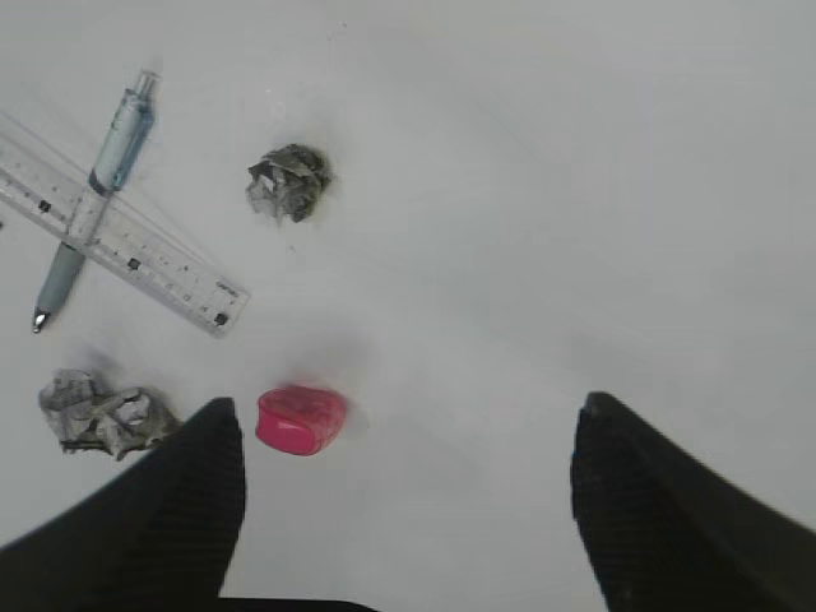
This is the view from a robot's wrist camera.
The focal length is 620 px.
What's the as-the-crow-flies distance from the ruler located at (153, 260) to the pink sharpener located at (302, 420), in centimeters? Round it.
11 centimeters
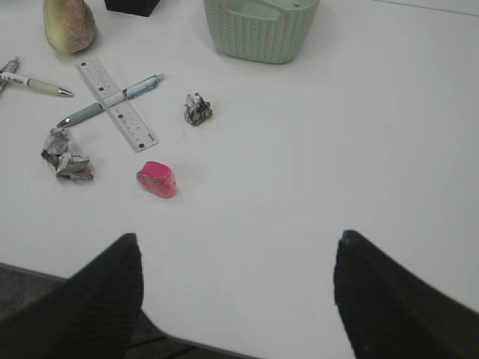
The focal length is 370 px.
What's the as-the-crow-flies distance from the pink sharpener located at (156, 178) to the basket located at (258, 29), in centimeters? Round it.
24 centimeters
